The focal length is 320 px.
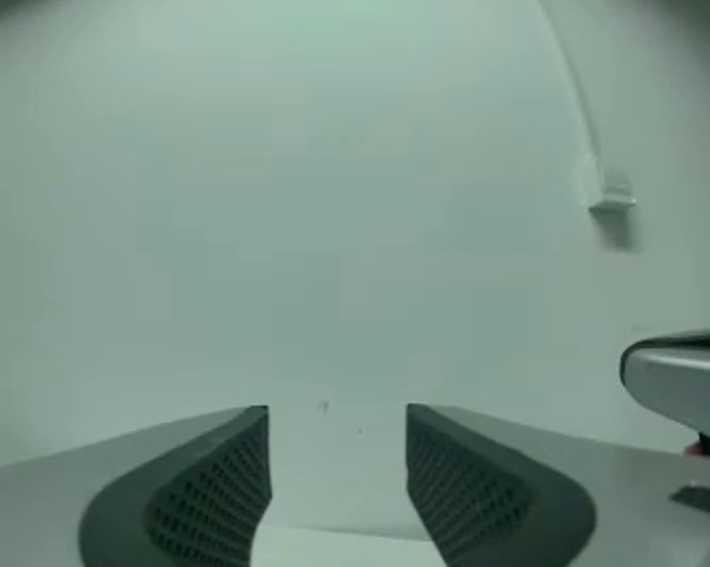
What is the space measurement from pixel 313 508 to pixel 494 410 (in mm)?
317

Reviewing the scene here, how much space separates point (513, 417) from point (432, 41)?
714 mm

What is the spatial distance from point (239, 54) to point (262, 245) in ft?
1.347

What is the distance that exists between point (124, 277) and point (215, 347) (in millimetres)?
210

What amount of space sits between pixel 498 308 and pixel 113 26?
107.6 cm

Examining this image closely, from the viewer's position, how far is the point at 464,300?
488 mm

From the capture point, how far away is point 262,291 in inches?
19.01

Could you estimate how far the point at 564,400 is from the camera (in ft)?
1.561

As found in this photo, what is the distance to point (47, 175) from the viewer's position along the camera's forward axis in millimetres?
494

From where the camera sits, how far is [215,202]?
1.626 feet

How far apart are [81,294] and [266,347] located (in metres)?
0.367

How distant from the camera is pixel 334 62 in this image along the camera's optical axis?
528 mm

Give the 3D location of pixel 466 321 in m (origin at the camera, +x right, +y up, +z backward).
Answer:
(0.172, -0.060, -0.485)

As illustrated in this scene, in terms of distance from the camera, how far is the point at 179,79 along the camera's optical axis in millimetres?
519

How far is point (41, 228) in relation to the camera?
48.3 cm

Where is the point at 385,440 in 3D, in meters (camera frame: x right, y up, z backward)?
(0.047, -0.238, -0.464)

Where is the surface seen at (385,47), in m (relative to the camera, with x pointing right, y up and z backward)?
(0.065, 0.463, -0.535)

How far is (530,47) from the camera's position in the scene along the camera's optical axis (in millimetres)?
549
